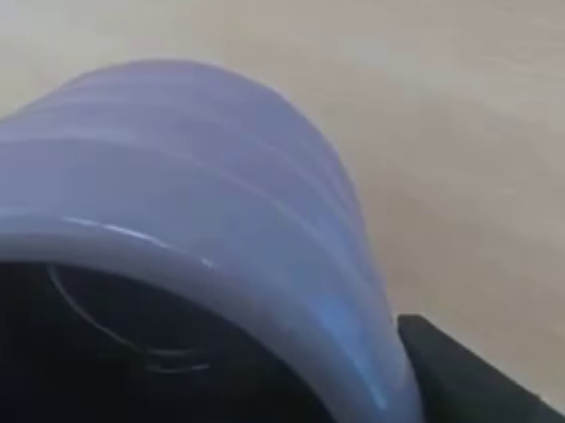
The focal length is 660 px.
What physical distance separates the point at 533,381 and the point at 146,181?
0.611ft

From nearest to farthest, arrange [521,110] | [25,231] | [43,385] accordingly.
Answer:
[25,231]
[43,385]
[521,110]

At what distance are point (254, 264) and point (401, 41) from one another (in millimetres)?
176

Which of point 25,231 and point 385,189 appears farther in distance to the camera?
point 385,189

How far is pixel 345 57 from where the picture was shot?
0.24 metres

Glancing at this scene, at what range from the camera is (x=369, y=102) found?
0.24 meters

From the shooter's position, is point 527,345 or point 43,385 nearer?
point 43,385

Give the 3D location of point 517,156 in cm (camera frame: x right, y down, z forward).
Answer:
(8.1, -1.9, 22.2)

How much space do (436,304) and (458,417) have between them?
16.0 cm

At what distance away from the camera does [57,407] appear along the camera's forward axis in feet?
0.44

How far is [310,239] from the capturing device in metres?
0.09

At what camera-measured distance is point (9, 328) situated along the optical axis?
0.451ft

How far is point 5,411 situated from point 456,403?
92 mm

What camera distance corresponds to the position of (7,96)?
0.28 meters

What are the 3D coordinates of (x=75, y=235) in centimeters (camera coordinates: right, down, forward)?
(-2.2, 0.3, 7.0)

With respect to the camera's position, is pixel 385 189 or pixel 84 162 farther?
pixel 385 189

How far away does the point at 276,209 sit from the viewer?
0.292 ft

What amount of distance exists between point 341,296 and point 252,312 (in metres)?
0.01

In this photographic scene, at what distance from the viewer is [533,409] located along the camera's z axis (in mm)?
71

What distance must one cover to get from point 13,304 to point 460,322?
0.15m

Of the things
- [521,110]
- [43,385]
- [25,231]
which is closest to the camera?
[25,231]

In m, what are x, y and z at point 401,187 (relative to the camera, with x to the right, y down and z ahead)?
(0.043, -0.009, 0.233)

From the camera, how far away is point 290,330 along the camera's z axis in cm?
7.2
